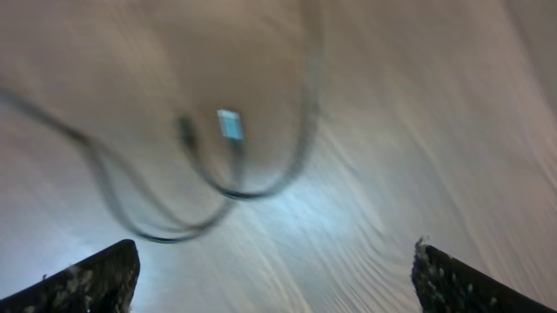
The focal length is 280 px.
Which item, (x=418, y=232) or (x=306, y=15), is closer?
(x=306, y=15)

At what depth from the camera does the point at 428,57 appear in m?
0.322

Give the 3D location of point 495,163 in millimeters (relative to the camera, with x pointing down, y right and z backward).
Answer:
(8, 263, -340)

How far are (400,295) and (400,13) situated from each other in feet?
1.073

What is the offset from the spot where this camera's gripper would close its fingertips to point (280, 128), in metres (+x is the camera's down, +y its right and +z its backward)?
(-0.065, 0.002, -0.210)

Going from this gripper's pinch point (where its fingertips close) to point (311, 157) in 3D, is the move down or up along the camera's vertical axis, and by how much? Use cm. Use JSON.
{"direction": "up", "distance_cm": 3.3}

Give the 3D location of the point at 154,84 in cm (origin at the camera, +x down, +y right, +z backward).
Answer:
(-7.4, -12.8, -28.8)

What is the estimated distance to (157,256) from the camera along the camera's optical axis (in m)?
0.298

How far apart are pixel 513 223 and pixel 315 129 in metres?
0.278

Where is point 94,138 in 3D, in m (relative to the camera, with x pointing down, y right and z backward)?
(-0.019, -0.187, -0.284)

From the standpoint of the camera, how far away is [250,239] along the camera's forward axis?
30.9 cm

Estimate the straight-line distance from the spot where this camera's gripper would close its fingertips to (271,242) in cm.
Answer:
22.5

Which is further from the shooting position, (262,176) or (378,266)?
(378,266)

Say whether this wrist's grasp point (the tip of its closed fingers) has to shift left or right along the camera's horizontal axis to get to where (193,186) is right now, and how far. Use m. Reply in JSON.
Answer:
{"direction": "left", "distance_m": 0.089}

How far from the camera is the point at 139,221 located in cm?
29.4

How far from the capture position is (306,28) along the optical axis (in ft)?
0.993

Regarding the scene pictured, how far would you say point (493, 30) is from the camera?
33.0 centimetres

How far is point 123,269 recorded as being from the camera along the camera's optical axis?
0.086m

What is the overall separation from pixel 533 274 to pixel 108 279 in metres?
0.477

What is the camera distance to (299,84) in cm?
30.6

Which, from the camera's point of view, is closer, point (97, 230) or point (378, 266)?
point (97, 230)

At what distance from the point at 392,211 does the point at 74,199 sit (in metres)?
0.344

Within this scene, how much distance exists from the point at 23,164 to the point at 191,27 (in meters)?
0.216

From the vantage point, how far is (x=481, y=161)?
13.30 inches

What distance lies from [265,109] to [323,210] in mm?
129
